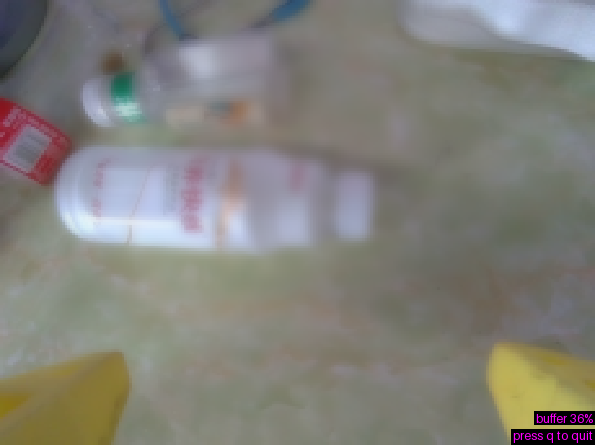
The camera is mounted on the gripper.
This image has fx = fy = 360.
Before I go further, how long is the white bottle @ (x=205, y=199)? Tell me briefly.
close to 19.4cm
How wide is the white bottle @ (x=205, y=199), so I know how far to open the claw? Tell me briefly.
6.2cm
